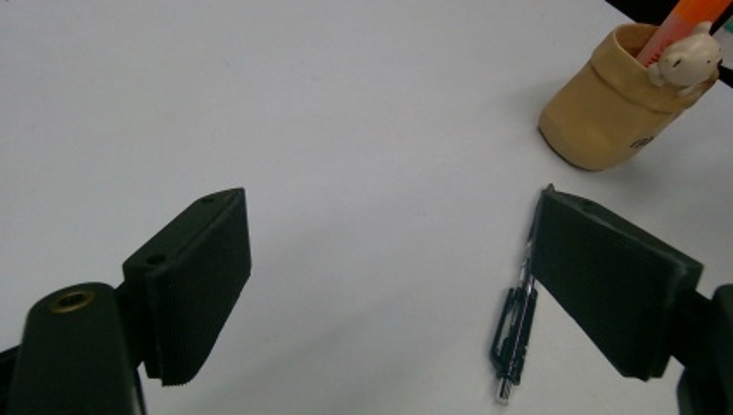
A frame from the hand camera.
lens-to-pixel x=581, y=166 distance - 27.2 centimeters.
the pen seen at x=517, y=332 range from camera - 18.6 centimeters.
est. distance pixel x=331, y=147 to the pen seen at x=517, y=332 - 15.1 centimeters.
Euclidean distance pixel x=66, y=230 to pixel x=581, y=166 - 31.8 centimeters.
